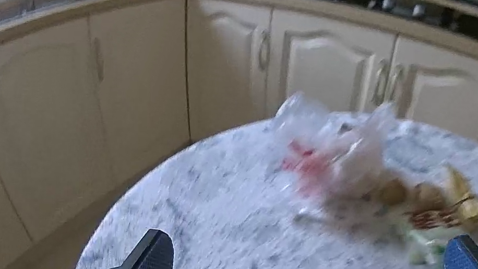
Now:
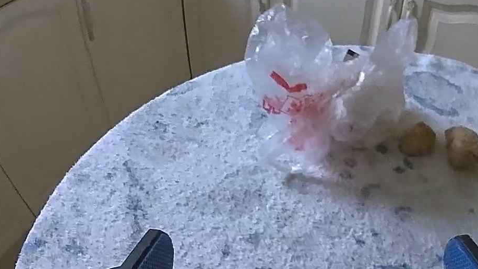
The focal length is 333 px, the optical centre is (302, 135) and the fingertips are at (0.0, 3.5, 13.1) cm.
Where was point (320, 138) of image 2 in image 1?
[321, 189]
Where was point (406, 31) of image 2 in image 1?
[388, 111]
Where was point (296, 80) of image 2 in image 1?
[307, 147]
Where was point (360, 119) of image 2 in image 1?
[351, 177]
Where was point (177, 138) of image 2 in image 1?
[209, 183]
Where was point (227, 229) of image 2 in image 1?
[254, 251]
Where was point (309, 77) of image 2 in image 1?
[316, 145]
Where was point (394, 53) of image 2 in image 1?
[377, 128]
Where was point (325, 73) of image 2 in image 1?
[326, 142]
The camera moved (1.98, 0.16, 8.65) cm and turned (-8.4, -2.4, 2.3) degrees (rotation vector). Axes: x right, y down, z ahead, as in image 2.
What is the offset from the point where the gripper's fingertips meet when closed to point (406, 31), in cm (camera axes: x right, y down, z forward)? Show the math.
Same point in image 1: (388, 111)
Lens distortion: too large to triangulate
Depth ~ 23.0 cm
Right of the camera ~ 7.7 cm
Down from the camera ~ -7.7 cm
Offset = (right, down, depth) - fingertips = (7.7, -7.7, 23.0) - (0.0, 3.5, 13.1) = (7.7, -11.2, 9.9) cm
Between the fingers? no
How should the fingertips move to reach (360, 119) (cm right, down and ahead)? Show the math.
Same point in image 1: (351, 177)
Lens distortion: small
Without the rotation = (351, 177) rotated by (8.4, 2.4, -2.3) degrees = (366, 126)
Shift in y = 126 - 119 = 7 px, too small to triangulate
Depth ~ 23.9 cm
Right of the camera = (x - centre x) * depth / focal length = (360 - 302) * 23.9 / 333 = 4.2 cm
Down from the camera = (y - centre y) * depth / focal length = (119 - 135) * 23.9 / 333 = -1.1 cm
Offset = (right, down, depth) - fingertips = (4.2, -1.1, 23.9) - (0.0, 3.5, 13.1) = (4.2, -4.6, 10.8) cm
Between the fingers? no
